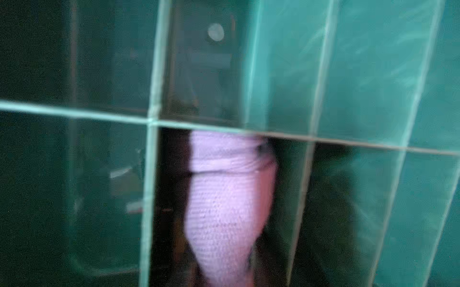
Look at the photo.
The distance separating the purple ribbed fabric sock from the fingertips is 5 cm.
